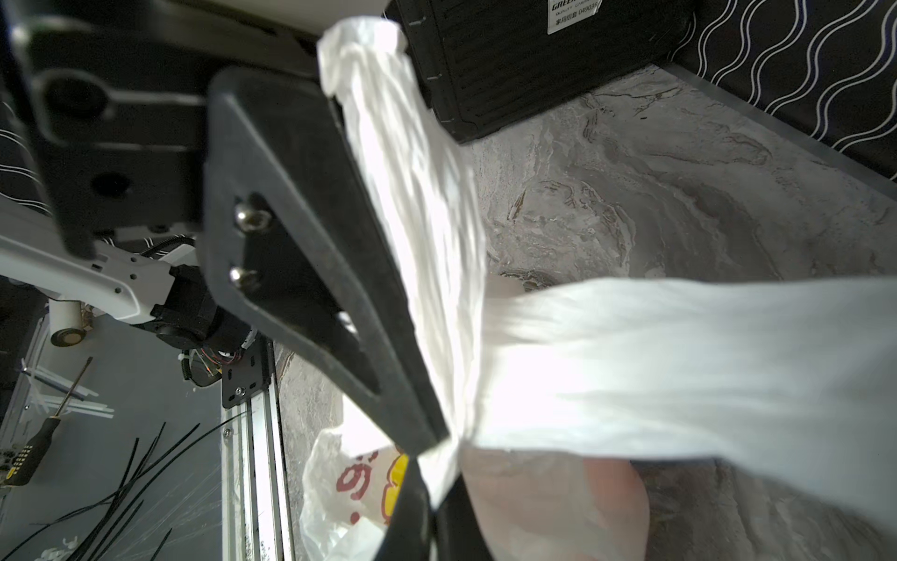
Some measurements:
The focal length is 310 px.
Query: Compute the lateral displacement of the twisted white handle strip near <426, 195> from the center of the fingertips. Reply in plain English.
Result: Around 3 millimetres left.
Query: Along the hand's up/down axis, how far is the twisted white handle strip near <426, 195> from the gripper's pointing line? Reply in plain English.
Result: Estimate: 71 millimetres up.
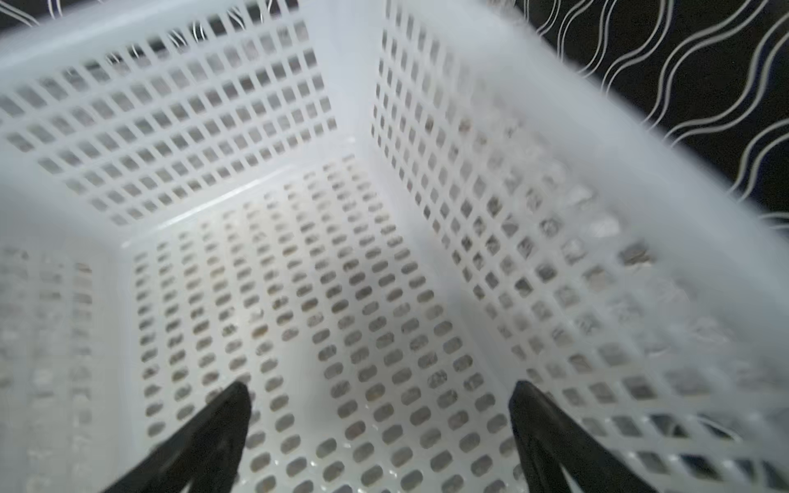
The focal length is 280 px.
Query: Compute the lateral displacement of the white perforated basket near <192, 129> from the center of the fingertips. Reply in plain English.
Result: Around 141 millimetres left.
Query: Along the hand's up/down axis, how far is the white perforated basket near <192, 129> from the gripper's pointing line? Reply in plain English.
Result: Estimate: 67 millimetres up.
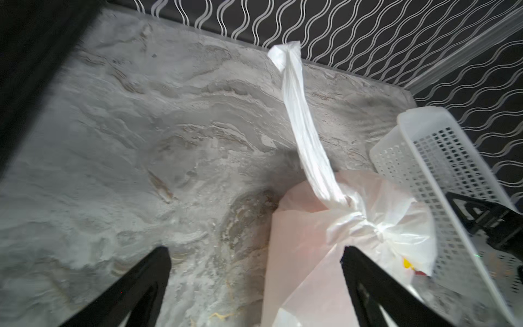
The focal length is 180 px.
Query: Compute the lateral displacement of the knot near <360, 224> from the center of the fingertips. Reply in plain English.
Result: Around 101 millimetres right.
